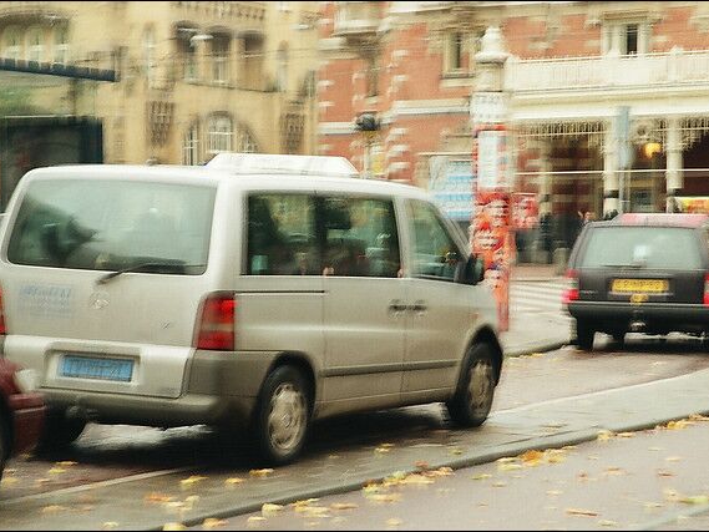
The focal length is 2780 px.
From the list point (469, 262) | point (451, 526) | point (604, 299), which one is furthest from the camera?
point (604, 299)

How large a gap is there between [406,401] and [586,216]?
5281 centimetres

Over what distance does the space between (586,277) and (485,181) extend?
3.60 m

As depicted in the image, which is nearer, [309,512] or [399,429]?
[309,512]

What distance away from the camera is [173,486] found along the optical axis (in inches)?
596

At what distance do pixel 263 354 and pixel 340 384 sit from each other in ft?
4.64

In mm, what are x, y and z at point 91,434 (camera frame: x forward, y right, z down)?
(18835, -1779, 1138)

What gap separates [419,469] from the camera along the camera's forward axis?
53.6 feet

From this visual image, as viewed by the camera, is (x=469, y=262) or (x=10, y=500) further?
(x=469, y=262)

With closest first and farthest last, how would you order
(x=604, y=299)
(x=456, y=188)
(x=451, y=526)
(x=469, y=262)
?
1. (x=451, y=526)
2. (x=469, y=262)
3. (x=604, y=299)
4. (x=456, y=188)

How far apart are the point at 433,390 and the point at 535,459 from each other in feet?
6.44

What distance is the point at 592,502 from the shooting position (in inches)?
580

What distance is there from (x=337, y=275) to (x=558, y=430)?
10.1 feet

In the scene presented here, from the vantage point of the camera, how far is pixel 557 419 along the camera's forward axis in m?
21.2

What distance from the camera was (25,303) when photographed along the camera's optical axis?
16.4 metres

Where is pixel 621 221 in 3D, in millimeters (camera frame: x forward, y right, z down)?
(33171, 3177, -534)

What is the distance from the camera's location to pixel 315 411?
56.0 feet

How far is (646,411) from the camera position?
72.3 ft

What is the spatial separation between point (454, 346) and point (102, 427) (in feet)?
8.30

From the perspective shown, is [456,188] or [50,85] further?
[456,188]

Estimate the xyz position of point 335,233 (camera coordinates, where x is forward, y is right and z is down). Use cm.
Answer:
(1745, -12, -20)

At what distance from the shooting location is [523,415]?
2173cm

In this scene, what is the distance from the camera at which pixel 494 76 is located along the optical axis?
36.3m
